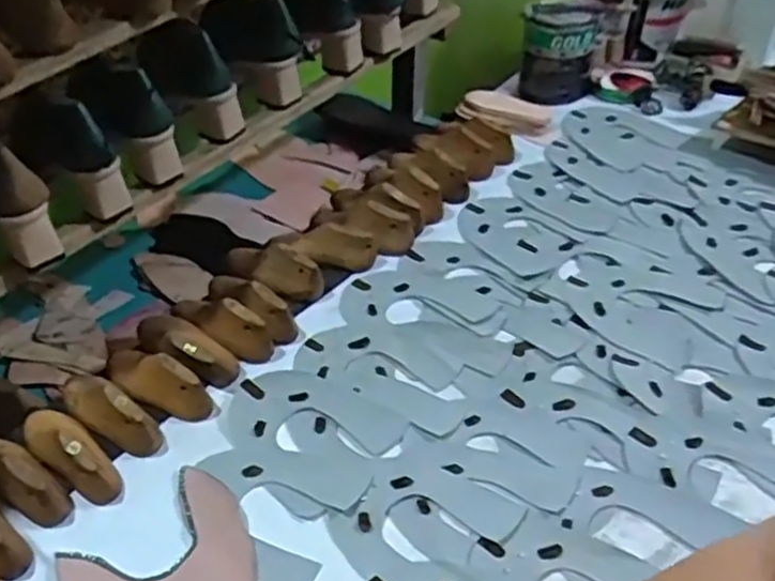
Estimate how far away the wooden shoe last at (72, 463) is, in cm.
74.5
